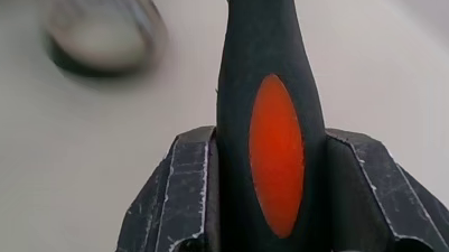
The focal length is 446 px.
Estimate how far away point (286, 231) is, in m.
0.081
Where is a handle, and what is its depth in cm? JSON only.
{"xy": [265, 144], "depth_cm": 8.6}
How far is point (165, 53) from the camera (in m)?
0.207
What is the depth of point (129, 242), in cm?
6.3
